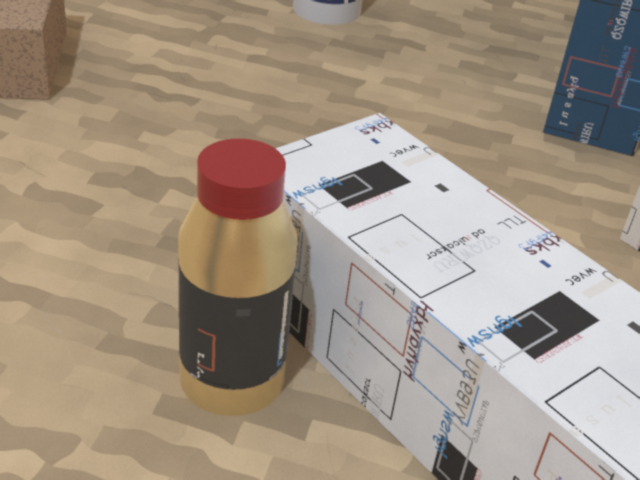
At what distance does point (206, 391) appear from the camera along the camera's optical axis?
13.93 inches

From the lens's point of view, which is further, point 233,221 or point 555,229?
point 555,229

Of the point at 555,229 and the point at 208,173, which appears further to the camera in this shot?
the point at 555,229

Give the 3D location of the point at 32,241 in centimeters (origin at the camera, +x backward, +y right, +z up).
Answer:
(-43.1, -13.4, -0.1)

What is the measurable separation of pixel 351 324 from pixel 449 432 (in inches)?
2.23

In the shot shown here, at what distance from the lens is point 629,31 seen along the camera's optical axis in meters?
0.499

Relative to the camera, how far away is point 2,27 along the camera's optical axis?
19.69 inches

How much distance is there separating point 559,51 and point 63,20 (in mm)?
333

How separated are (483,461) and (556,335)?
0.050 m

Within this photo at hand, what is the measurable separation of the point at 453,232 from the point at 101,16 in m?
0.364

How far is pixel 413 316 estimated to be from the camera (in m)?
0.322

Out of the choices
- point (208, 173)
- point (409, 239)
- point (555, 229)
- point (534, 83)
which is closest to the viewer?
point (208, 173)

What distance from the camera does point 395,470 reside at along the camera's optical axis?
0.346 m

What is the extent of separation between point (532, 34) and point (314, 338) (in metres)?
0.367

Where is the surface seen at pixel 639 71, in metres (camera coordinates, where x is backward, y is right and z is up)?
(-0.509, 0.176, 0.093)

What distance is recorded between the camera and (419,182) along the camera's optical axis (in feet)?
1.229

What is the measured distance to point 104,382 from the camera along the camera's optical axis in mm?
367

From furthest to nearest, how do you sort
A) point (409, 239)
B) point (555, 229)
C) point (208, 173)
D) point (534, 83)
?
point (534, 83), point (555, 229), point (409, 239), point (208, 173)

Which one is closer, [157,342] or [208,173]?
[208,173]

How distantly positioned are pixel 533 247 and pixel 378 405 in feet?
0.279

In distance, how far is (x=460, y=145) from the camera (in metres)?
0.532

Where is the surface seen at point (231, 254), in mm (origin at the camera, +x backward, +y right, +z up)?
(-313, -30, -5)

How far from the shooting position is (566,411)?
28.4 cm
